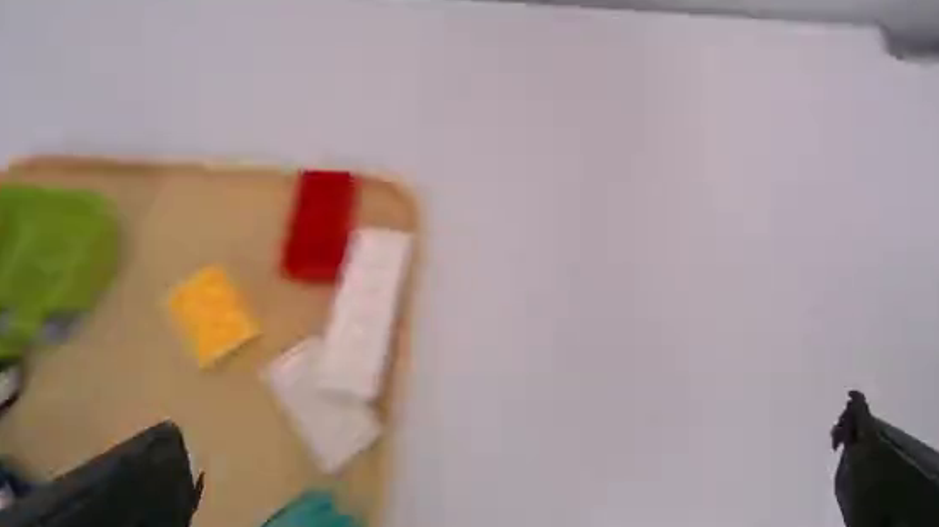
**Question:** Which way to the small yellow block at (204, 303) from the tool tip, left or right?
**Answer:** The lateral correction needed for the small yellow block at (204, 303) is to the left.

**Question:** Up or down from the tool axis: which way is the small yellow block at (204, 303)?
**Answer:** In gripper coordinates, pointing straight at the small yellow block at (204, 303) requires the gripper to move down.

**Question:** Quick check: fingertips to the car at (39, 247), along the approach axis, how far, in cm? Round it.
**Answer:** Moving straight along its axis, the tool tip reaches the level of the car at (39, 247) after 25 cm.

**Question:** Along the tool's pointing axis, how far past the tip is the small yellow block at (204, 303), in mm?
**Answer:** To be level with the small yellow block at (204, 303), the gripper must still advance 224 mm.

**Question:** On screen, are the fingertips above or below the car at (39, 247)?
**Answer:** In the picture, the fingertips are below the car at (39, 247).

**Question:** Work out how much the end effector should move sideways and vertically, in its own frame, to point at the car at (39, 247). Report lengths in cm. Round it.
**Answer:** The in-plane displacement from the gripper axis to the car at (39, 247) amounts to 26 cm to the left and 10 cm down.

